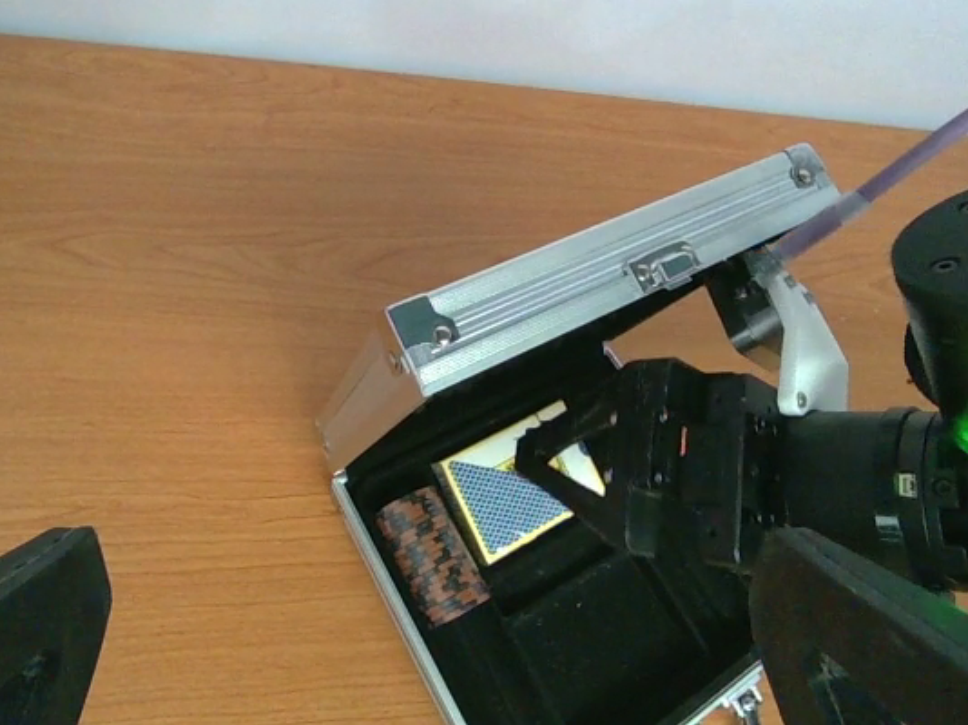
How far am I from the case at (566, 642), measured at the fingertips in millimeters? Reply in plain English. -> 345 mm away.
